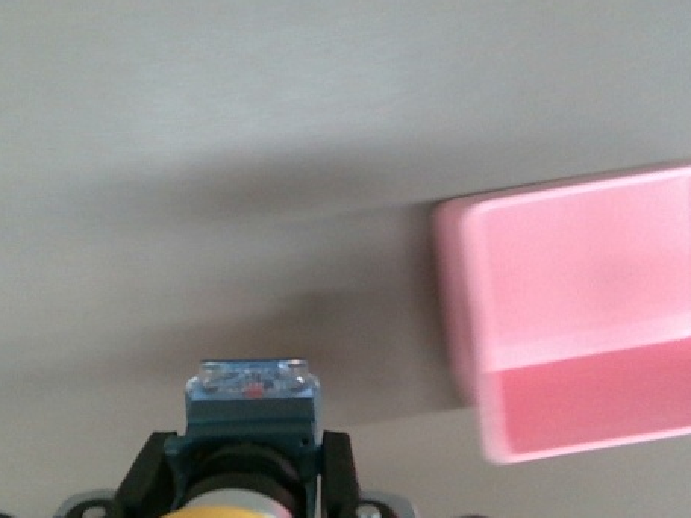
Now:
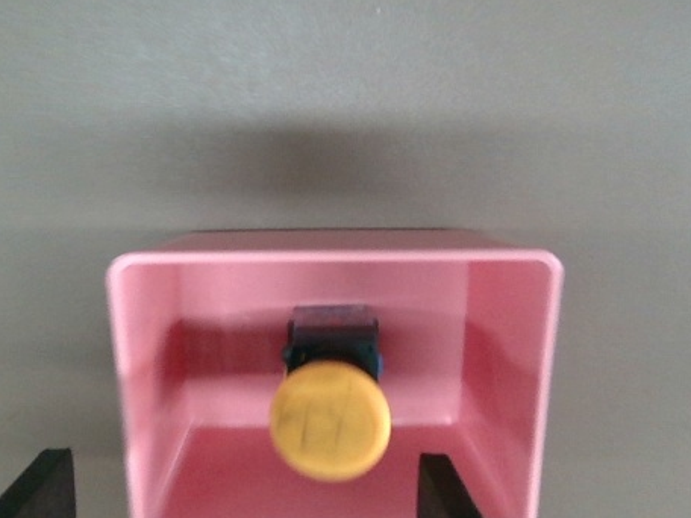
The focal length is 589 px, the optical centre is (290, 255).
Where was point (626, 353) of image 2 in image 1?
out of view
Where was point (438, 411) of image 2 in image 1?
[680, 325]
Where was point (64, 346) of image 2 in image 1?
[344, 322]
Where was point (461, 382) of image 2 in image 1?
out of view
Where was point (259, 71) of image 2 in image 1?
[495, 50]
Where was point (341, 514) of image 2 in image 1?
[651, 414]
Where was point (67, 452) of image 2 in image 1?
on the gripper
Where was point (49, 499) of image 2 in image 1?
on the gripper
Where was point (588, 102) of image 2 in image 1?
out of view
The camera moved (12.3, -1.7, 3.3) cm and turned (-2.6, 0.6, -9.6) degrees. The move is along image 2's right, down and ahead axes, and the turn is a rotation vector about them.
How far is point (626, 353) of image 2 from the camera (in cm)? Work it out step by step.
Match in image 1: out of view, so can't triangulate
Estimated depth ~ 27.1 cm
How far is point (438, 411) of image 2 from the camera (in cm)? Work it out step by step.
Match in image 1: (680, 325)
Lens distortion: small
With the camera's turn undone = (680, 325) rotated by (2.6, -0.6, 9.6) degrees = (654, 360)
Disparity in x = 654 - 438 = 216 px
Pixels from centre = 654 - 290 = 364 px
Depth = (focal length * move right - pixels from centre * move ahead) / disparity = (589 * 12.3 - 364 * 3.3) / 216 = (7244.7 - 1201.2) / 216 = 6043.5 / 216 = 28.0 cm
